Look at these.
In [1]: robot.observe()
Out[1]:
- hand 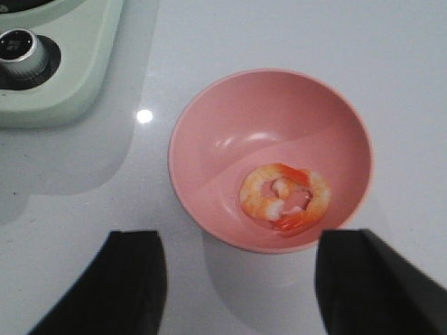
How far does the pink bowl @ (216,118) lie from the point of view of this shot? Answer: 32.8 cm.
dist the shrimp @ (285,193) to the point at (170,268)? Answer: 9.8 cm.
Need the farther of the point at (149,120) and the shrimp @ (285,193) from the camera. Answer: The point at (149,120).
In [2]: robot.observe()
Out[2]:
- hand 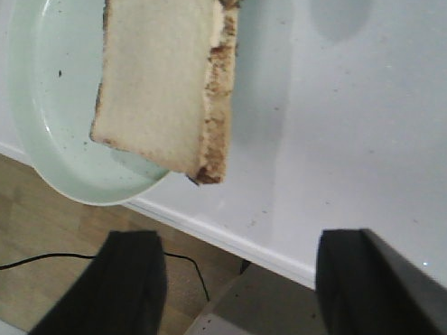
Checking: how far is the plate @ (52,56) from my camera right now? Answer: 31.8 cm.
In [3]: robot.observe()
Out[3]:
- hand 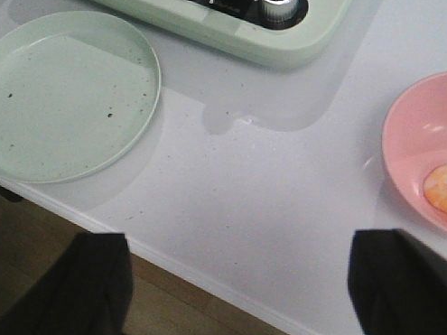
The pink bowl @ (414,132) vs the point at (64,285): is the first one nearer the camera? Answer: No.
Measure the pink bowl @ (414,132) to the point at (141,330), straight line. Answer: 88.6 cm.
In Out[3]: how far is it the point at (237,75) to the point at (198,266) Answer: 18.1 cm.
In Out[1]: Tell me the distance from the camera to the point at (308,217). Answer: 31.5 cm.
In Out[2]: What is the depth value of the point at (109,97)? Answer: 26.2 cm.
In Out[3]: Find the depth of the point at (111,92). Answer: 41.5 cm.
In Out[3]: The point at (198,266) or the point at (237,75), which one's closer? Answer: The point at (198,266).
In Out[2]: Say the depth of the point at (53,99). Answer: 31.8 cm.
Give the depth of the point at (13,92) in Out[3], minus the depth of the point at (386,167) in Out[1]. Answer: 7.8 cm.
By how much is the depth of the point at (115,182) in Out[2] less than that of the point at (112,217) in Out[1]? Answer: 6.0 cm.
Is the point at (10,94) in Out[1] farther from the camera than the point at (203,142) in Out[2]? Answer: Yes.
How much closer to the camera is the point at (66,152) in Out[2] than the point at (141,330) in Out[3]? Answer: 75.1 cm.
